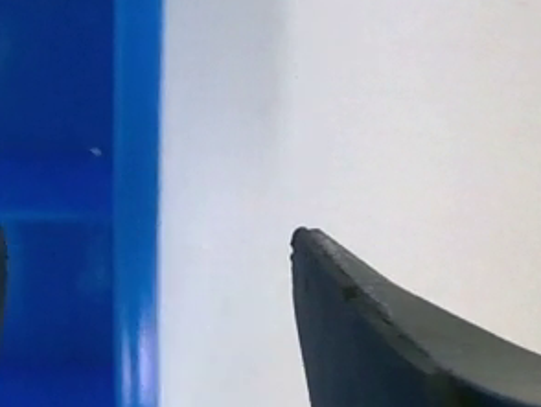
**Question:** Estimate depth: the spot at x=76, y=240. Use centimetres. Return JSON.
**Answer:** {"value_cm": 24.2}

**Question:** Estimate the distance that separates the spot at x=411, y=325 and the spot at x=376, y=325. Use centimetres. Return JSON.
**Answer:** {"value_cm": 0.4}

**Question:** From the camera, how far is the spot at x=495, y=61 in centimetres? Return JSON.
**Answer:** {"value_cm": 24.5}

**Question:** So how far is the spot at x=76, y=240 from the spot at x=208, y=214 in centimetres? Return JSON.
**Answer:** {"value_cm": 4.6}

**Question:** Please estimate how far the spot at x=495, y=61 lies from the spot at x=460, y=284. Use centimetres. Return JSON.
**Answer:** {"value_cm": 7.9}

